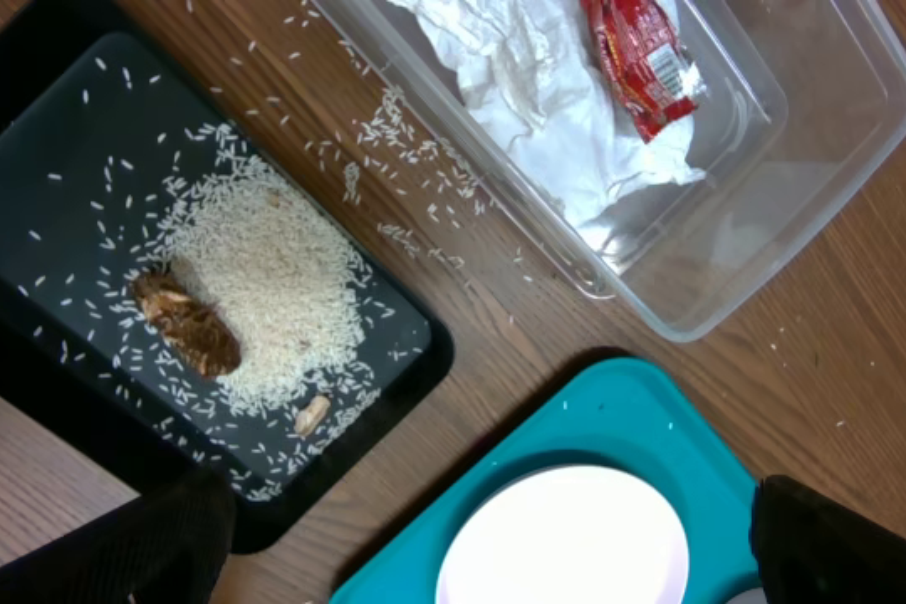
From fingertips to the black tray at x=41, y=133, what's the distance?
=> The black tray at x=41, y=133 is 331 mm away.
Along the line the hand is pointing, how far ahead of the fingertips does the white bowl at x=572, y=539 lie?
=> Estimated 210 mm.
what's the in-plane offset to the red wrapper at x=648, y=64 from the tool tip's line
=> You'd go 90 mm right and 58 mm up.
How should I move — left/right, up/down — so the gripper aims at the white bowl at x=572, y=539?
=> That's 56 mm right and 256 mm down.
How much approach distance remains between the fingertips and the red wrapper at x=648, y=64?
=> About 281 mm.
